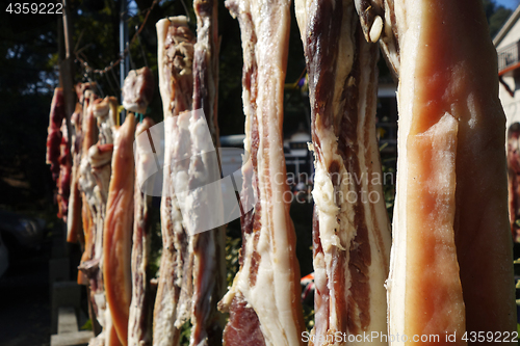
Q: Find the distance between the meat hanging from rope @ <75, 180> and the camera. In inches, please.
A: 63.0
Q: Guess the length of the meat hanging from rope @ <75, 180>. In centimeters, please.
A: 38.0
